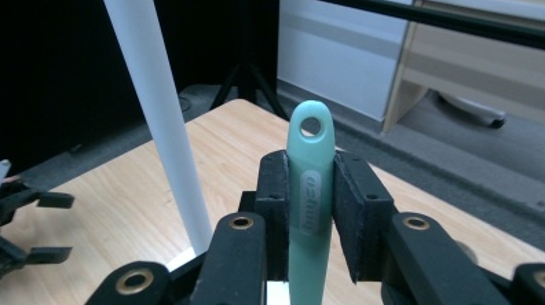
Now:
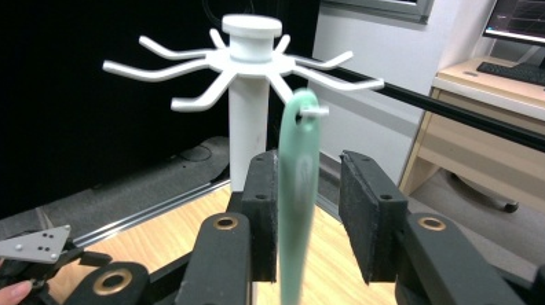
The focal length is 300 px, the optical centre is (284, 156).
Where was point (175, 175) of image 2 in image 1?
hidden
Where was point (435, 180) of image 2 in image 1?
[422, 105]
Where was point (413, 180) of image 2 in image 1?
[399, 107]
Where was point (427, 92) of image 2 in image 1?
[409, 3]
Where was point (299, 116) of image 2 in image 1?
moved
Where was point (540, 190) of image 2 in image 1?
[527, 96]
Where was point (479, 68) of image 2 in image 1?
out of view
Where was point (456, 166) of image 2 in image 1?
[444, 85]
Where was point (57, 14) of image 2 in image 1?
out of view
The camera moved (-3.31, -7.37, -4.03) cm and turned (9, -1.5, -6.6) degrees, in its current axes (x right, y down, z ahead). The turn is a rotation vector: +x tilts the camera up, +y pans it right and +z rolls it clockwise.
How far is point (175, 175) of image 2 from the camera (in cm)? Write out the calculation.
Same point in image 1: hidden, so can't triangulate
Depth by eye ≈ 171.4 cm
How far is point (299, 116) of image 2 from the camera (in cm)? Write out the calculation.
Same point in image 1: it moved, so can't triangulate
Depth by eye ≈ 9.9 cm
